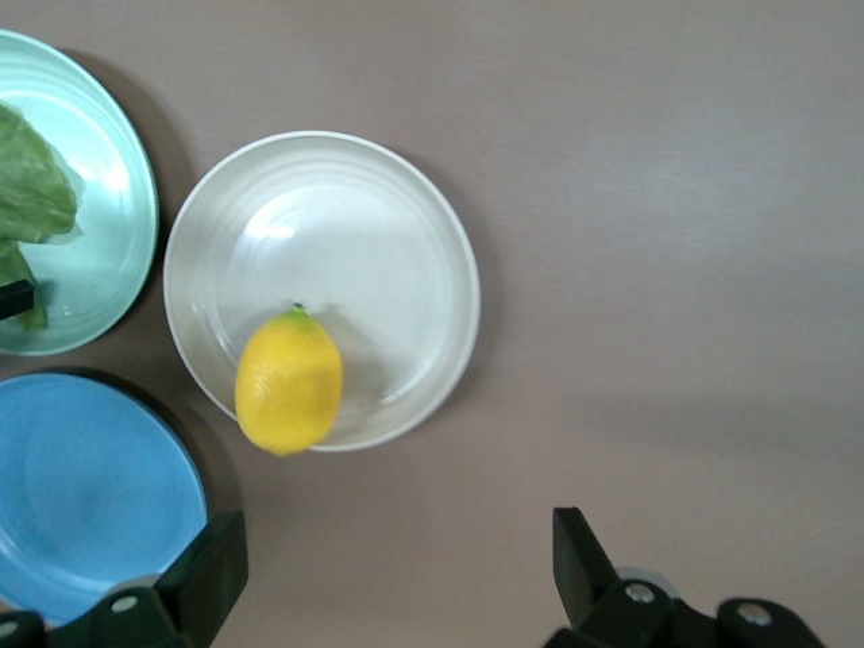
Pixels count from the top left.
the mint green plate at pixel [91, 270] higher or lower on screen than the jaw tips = higher
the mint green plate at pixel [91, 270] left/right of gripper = left
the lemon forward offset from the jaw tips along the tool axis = 5.3 in
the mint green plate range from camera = 13.8 in
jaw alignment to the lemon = left: 2.8 in, up: 0.7 in
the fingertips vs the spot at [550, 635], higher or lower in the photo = higher
